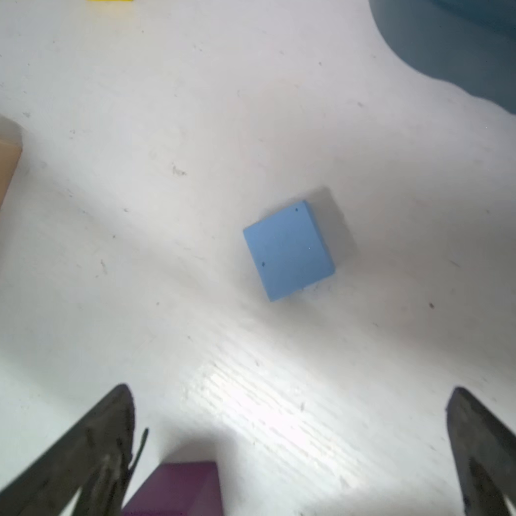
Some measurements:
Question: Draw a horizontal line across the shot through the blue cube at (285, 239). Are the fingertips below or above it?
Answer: In the shot, the fingertips are below the blue cube at (285, 239).

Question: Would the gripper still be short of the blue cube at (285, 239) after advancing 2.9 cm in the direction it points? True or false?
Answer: True.

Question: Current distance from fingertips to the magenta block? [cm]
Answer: Looks like 7.6 cm.

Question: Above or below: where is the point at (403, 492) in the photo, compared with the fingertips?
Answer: The point at (403, 492) appears below the fingertips in the photo.

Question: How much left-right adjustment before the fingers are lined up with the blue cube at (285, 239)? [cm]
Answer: Maybe 0.3 cm to the left.

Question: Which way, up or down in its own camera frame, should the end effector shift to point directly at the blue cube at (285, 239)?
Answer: Camera frame says up.

